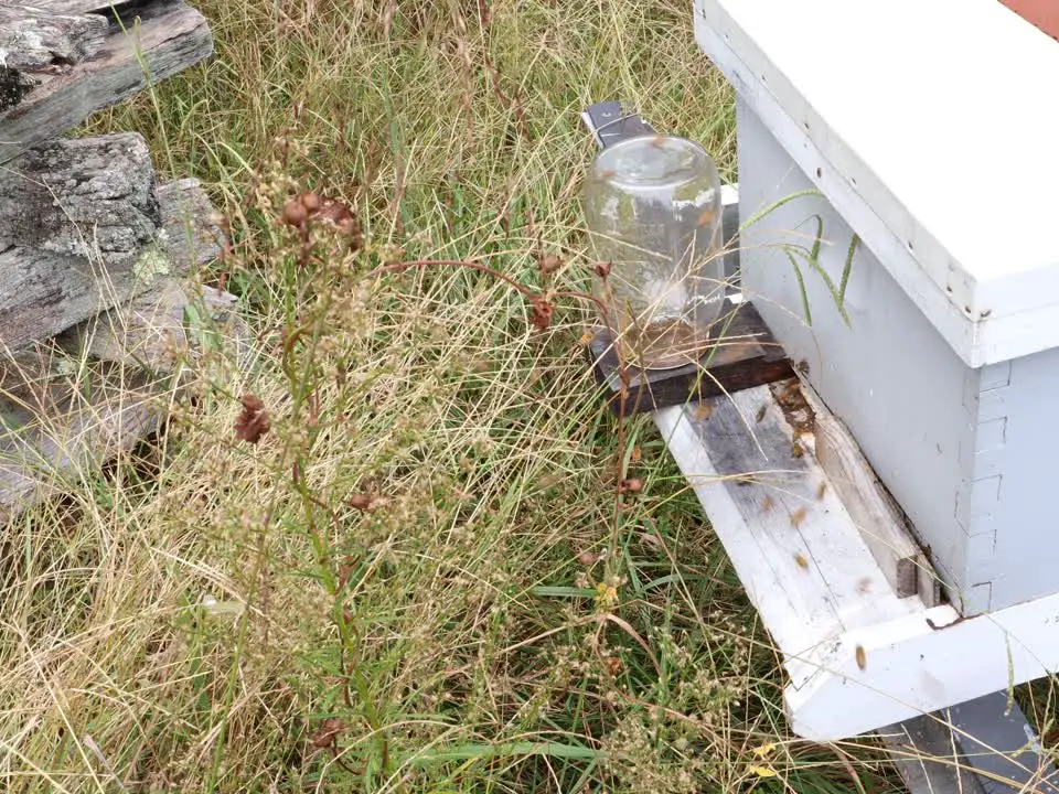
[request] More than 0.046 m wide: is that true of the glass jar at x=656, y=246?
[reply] yes
